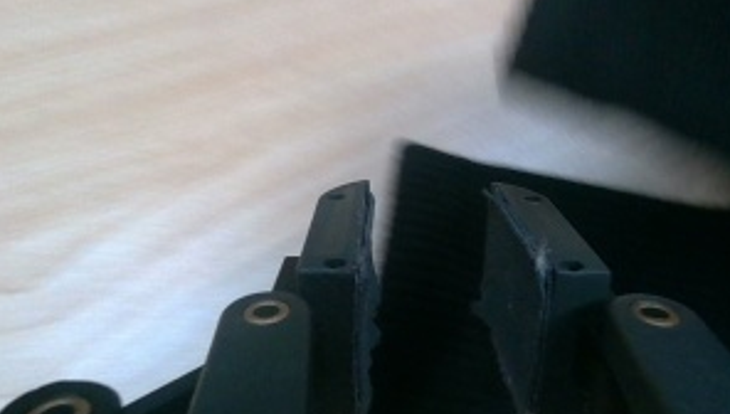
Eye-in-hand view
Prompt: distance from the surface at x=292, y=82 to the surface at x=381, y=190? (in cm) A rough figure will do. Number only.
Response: 5

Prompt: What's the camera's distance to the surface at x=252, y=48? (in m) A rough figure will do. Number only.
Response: 0.17

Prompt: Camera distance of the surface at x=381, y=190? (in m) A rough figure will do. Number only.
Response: 0.14

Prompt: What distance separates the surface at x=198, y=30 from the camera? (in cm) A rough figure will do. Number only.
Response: 17

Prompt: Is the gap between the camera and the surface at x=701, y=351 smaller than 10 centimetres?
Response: yes

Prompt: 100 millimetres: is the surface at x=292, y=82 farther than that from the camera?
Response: yes

